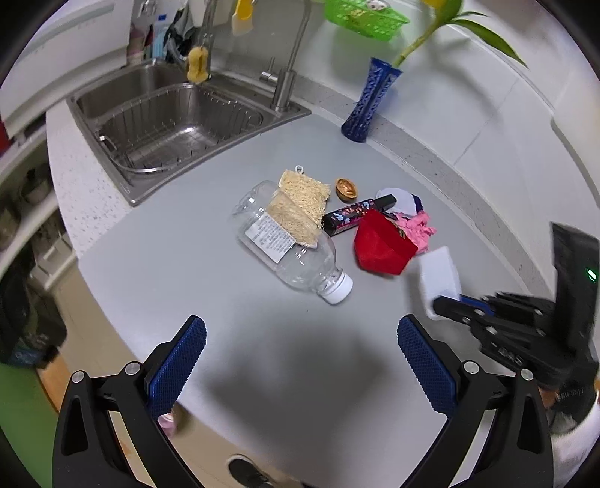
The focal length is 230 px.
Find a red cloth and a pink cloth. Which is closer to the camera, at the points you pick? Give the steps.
Red cloth: pixel (380, 246), depth: about 23.4 cm
Pink cloth: pixel (415, 228), depth: about 29.0 cm
Compare the depths: 23.4 < 29.0
Closer to the camera: red cloth
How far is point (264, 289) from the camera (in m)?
0.22
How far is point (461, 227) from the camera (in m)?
0.38
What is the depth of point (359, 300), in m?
0.24
